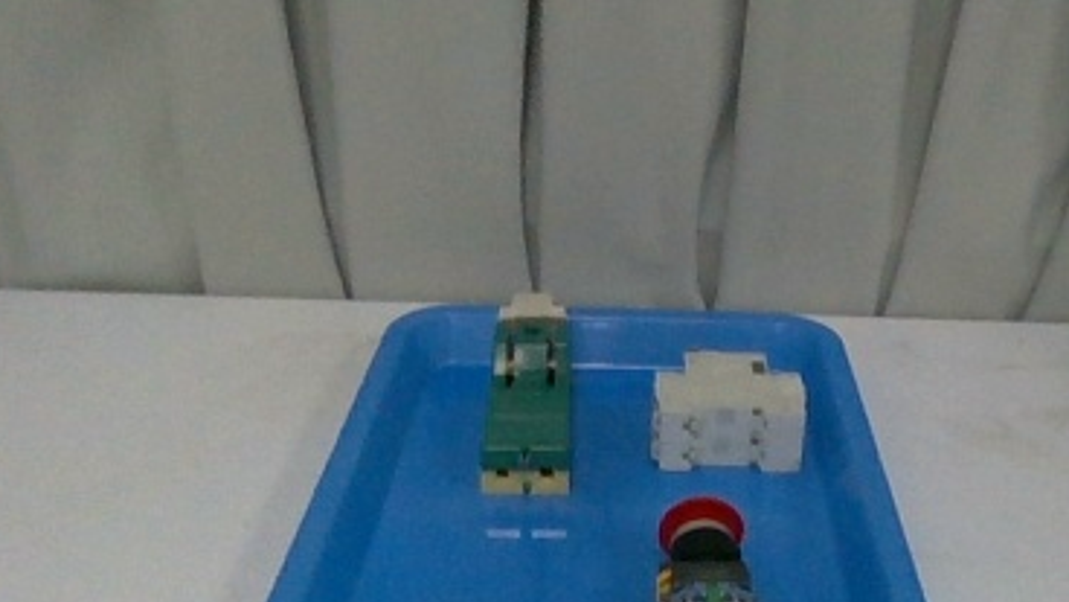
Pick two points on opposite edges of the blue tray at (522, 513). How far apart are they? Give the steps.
True size ~ 25.9 cm
Edge pixels: (309, 508), (899, 523)
Size in the image = sqrt((899 - 309)**2 + (523 - 508)**2) = 590 px
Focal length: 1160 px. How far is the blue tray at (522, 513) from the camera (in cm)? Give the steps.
Distance = focal length * true size / size in the image = 1160 * 25.9 / 590 = 50.9 cm
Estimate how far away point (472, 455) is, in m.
0.604
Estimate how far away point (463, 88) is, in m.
0.668
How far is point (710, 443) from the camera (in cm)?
58.7
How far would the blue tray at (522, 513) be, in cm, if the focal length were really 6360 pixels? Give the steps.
Distance = focal length * true size / size in the image = 6360 * 25.9 / 590 = 279.2 cm
